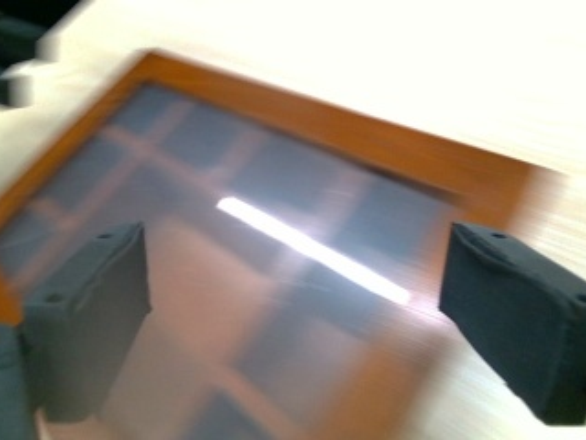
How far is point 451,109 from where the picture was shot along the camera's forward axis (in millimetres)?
255

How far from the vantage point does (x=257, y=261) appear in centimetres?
23.6

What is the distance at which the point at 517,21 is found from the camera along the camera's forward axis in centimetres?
27.6

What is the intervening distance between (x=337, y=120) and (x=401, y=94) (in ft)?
0.147

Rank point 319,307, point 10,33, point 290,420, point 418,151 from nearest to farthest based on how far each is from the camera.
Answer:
point 290,420, point 319,307, point 418,151, point 10,33

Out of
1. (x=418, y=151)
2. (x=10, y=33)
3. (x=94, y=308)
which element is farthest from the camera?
(x=10, y=33)

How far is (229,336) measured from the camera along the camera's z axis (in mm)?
217

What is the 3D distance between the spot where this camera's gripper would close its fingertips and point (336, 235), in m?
0.121

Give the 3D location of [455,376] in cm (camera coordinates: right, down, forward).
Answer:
(7.1, 7.0, 18.3)

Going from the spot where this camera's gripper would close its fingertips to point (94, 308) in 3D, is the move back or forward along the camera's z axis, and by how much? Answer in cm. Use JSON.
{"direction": "back", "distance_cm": 4.4}

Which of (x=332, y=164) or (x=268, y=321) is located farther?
(x=332, y=164)

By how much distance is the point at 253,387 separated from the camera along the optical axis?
0.659ft

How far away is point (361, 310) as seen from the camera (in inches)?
8.14

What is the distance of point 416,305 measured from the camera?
0.202 m

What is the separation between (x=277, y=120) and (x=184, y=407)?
0.196 meters

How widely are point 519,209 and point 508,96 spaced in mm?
79

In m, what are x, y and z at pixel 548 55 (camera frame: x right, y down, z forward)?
(0.155, -0.101, 0.256)

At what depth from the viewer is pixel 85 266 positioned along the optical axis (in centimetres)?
7.4

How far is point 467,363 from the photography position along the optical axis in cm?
18.4

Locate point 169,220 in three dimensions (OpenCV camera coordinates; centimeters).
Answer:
(-8.5, 0.1, 26.8)

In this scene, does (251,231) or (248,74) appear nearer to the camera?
(251,231)

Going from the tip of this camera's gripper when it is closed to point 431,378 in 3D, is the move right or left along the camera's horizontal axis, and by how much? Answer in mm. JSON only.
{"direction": "right", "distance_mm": 63}

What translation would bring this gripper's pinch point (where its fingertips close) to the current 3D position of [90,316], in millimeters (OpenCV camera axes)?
(-35, 11, -45)

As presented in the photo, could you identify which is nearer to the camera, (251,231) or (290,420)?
(290,420)

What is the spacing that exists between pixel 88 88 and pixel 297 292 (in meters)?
0.311

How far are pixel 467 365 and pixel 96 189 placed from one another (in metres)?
0.278

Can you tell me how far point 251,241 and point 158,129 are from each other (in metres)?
0.144
